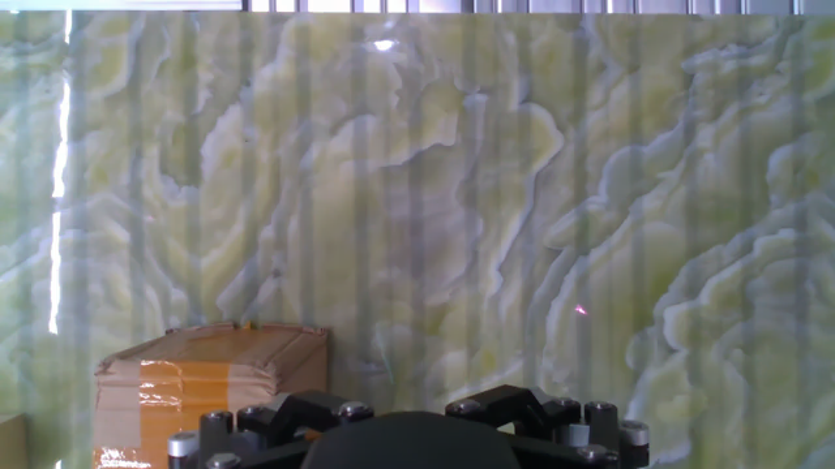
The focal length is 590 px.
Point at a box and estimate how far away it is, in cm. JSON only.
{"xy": [210, 369], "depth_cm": 30.1}
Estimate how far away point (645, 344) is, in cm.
42.0
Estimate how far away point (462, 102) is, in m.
0.418
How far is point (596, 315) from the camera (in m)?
0.420
